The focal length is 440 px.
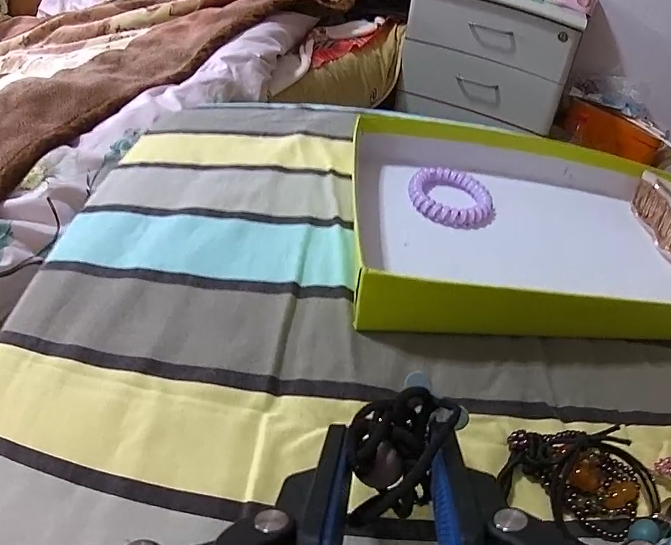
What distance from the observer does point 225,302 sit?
196 millimetres

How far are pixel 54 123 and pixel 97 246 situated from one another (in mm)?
366

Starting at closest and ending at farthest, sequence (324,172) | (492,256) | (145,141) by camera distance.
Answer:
(492,256), (324,172), (145,141)

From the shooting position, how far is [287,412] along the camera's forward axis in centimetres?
15.7

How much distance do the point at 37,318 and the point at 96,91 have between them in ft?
1.553

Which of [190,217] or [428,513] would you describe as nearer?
[428,513]

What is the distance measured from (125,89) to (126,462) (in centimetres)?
56.6

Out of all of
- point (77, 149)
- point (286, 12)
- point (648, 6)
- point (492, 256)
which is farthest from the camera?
point (648, 6)

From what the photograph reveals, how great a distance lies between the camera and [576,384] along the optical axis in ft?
0.558

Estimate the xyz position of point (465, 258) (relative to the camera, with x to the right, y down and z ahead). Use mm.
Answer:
(68, -8, 222)

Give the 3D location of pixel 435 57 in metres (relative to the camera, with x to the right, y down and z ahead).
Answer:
(0.219, -0.518, 0.927)

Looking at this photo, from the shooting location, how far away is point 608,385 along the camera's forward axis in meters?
0.169

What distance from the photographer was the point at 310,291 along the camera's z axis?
0.666ft

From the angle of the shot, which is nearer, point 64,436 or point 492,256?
point 64,436

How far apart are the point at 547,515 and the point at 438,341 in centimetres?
8.7

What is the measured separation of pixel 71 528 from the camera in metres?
0.117

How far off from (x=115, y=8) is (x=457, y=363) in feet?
4.355

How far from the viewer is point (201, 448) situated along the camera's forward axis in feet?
0.476

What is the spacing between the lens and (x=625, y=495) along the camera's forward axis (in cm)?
12.4

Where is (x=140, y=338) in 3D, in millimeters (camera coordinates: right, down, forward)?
(-87, 27, 179)

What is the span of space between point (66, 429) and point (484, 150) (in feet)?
0.954

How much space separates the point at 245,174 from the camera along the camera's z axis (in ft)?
0.901

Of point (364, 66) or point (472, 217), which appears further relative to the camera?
point (364, 66)
